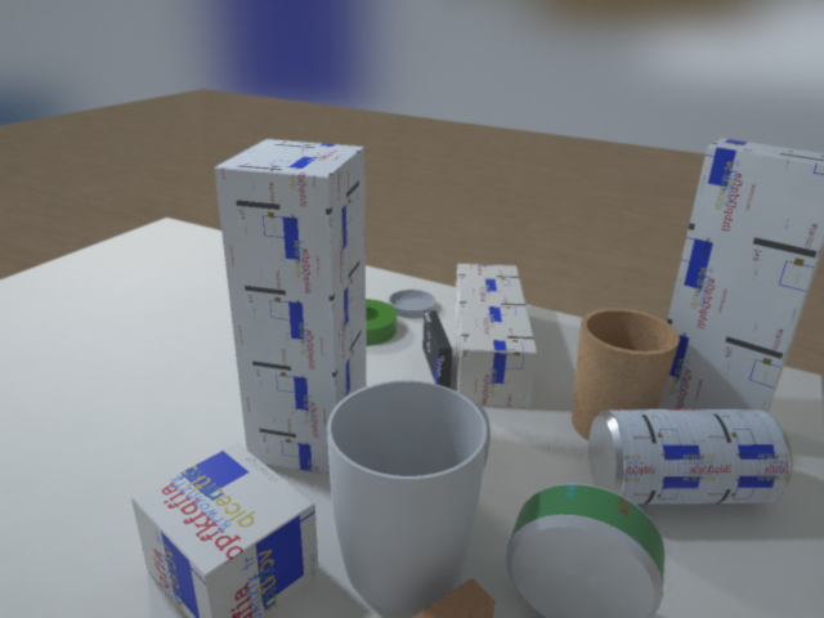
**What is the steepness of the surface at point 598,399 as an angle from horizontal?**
86 degrees

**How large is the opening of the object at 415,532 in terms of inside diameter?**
9 cm

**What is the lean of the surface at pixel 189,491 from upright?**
90 degrees

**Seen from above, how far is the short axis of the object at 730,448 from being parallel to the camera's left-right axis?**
87 degrees

